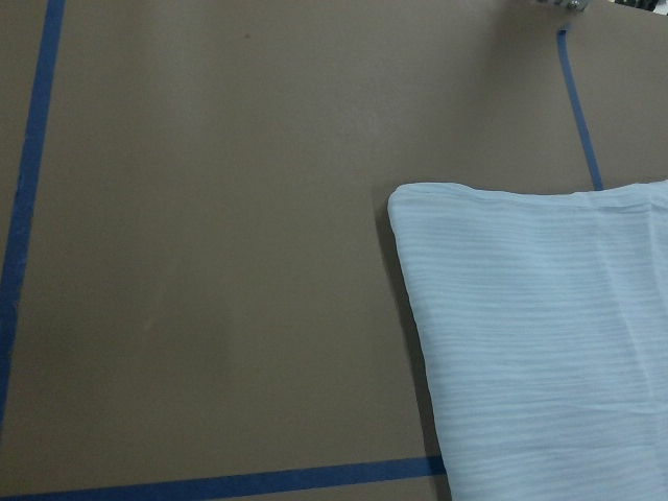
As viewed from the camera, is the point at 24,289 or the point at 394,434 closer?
the point at 24,289

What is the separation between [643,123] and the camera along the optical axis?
16.81 inches

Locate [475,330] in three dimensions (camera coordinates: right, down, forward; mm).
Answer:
(89, 49, 308)

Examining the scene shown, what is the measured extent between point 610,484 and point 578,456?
2.6 centimetres

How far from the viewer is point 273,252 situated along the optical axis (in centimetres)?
28.9

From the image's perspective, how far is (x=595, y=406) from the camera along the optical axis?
313mm

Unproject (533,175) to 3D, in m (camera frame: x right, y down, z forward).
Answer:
(0.152, -0.059, 0.370)

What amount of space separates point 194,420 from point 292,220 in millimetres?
126

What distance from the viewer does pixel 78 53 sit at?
29.6 cm

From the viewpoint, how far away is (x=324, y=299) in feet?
0.946

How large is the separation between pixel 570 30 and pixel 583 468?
0.371 meters

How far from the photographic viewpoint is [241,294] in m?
0.275

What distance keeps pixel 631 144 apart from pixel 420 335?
0.274 m

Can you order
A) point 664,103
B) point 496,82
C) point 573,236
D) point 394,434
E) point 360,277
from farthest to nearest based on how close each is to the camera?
point 664,103 → point 496,82 → point 573,236 → point 360,277 → point 394,434

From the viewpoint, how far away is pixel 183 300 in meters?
0.265

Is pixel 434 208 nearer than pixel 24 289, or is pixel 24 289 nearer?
pixel 24 289

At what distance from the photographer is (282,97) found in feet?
1.080

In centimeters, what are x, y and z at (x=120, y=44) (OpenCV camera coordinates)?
(-13.5, -13.2, 30.6)

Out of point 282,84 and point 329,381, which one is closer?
point 329,381

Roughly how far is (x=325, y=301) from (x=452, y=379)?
90mm

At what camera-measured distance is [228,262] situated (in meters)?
0.279

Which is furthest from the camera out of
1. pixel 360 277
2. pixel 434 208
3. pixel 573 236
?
pixel 573 236

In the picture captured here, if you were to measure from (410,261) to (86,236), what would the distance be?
190 mm
